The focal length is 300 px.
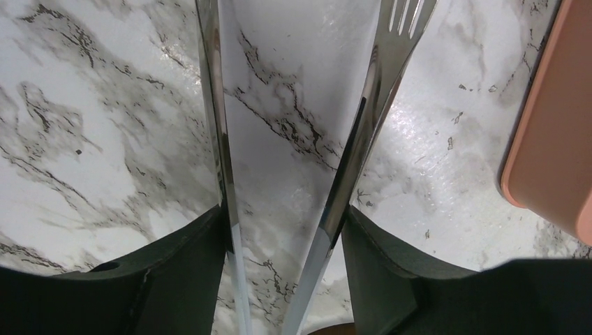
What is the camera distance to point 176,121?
0.130 meters

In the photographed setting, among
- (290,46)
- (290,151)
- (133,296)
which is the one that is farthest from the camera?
(290,151)

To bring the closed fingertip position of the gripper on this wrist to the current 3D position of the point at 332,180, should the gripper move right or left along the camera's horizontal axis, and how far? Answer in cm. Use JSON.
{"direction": "right", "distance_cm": 2.4}

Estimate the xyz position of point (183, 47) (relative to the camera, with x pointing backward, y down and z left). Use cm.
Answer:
(-11.6, -4.8, 4.5)

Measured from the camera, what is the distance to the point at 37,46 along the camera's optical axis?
0.114 meters

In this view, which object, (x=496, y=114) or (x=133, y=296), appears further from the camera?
(x=496, y=114)

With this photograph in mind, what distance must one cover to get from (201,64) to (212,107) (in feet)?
0.057

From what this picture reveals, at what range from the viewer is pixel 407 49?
121 mm

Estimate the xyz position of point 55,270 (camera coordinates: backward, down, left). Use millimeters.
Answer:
(-166, 55, 135)

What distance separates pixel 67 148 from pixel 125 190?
30mm

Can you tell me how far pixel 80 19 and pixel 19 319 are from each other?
0.366 ft

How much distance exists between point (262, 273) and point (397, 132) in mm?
107

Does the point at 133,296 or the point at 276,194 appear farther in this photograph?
the point at 276,194

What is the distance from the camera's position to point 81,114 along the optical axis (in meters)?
0.126

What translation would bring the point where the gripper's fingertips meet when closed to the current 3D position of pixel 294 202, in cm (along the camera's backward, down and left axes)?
(-0.3, -0.3, -0.5)

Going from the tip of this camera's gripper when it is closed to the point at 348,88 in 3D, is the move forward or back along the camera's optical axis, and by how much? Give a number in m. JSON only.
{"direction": "back", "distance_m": 0.022}

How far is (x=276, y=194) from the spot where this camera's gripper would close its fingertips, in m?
0.008

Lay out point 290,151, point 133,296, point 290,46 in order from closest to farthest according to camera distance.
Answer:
1. point 133,296
2. point 290,46
3. point 290,151

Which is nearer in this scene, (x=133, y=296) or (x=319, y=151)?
(x=133, y=296)

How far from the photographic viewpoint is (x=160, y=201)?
148mm

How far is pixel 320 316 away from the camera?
0.193 meters

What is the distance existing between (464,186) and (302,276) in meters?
0.101

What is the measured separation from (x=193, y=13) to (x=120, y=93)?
0.148 ft

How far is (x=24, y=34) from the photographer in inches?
4.40

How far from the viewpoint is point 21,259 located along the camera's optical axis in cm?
16.1

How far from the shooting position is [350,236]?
0.409 ft

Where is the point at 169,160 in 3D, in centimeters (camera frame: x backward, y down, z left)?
(-13.8, -0.5, 5.9)
